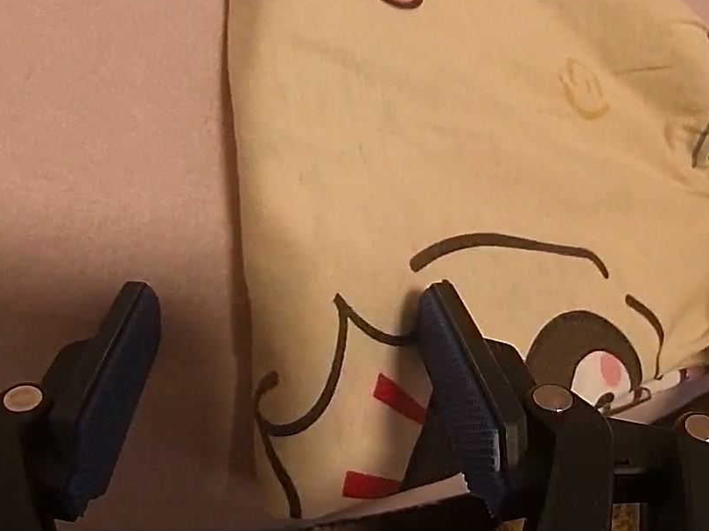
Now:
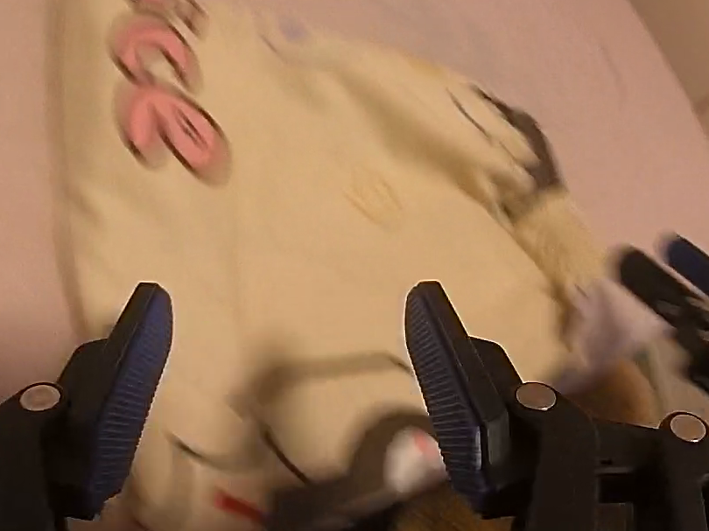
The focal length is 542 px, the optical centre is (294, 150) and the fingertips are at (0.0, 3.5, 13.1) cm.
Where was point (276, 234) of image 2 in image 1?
[467, 95]
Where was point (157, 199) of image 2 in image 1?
[337, 26]
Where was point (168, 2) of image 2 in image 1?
out of view
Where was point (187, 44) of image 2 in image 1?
out of view
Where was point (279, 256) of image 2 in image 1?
[468, 123]
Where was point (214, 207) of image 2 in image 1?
[402, 47]
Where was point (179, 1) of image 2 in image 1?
out of view
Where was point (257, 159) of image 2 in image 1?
[456, 9]
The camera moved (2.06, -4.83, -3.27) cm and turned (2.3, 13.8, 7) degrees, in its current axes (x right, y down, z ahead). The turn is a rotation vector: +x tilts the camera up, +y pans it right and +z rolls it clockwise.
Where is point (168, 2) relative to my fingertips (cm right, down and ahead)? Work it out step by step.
In image 1: out of view, so can't triangulate
Depth by eye ≈ 22.8 cm
Right of the camera ≈ -5.5 cm
Down from the camera ≈ -6.6 cm
Offset = (right, down, depth) - fingertips = (-5.5, -6.6, 22.8) - (0.0, 3.5, 13.1) = (-5.5, -10.1, 9.7) cm
If I closed now, would that point be between the fingertips? no
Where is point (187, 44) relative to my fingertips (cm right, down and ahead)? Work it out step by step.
In image 1: out of view, so can't triangulate
Depth by eye ≈ 22.7 cm
Right of the camera ≈ -4.6 cm
Down from the camera ≈ -4.6 cm
Offset = (right, down, depth) - fingertips = (-4.6, -4.6, 22.7) - (0.0, 3.5, 13.1) = (-4.6, -8.1, 9.6) cm
If I closed now, would that point be between the fingertips? no
